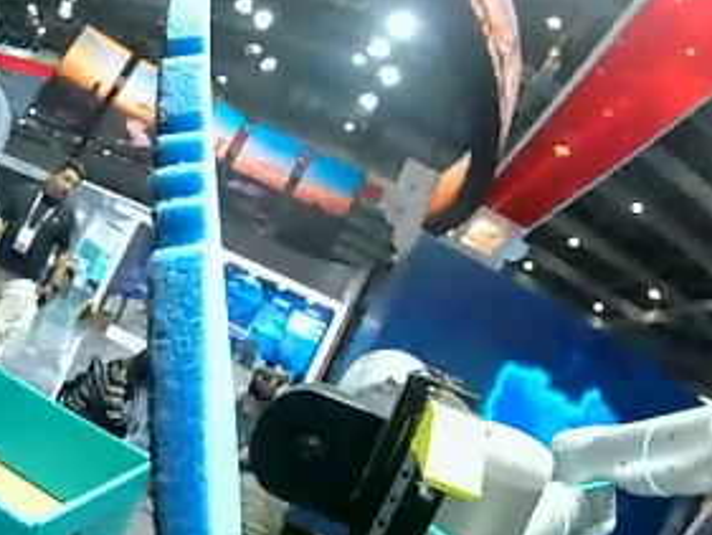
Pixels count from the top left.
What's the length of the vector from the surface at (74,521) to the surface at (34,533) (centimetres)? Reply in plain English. Between the surface at (74,521) and the surface at (34,533), the distance is 9.5 centimetres.
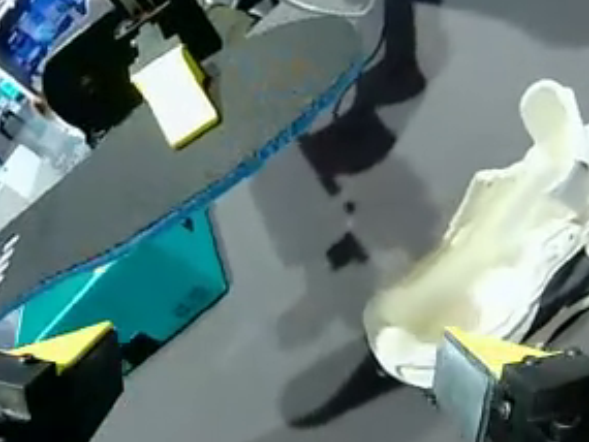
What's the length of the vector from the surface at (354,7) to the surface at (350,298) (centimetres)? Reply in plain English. Between the surface at (354,7) and the surface at (350,298), the distance is 53.4 centimetres.
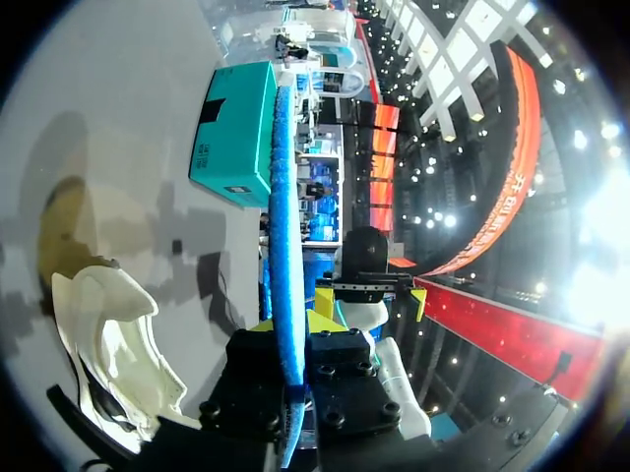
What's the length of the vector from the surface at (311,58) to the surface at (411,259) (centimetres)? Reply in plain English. Between the surface at (311,58) and the surface at (411,259), the distance is 702.3 centimetres.
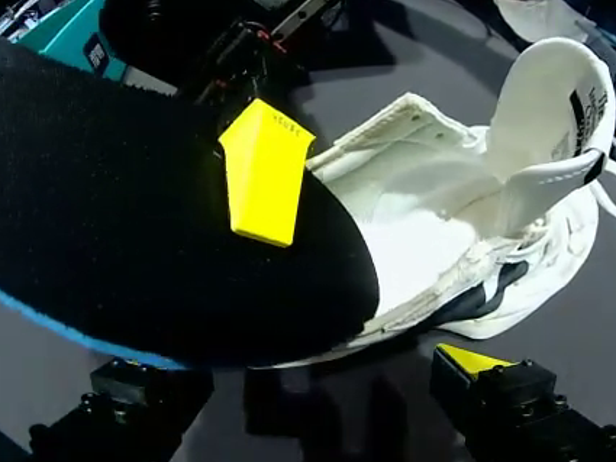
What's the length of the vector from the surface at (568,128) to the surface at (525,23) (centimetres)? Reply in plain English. Between the surface at (568,128) and the surface at (525,23), the distance is 201.6 centimetres.
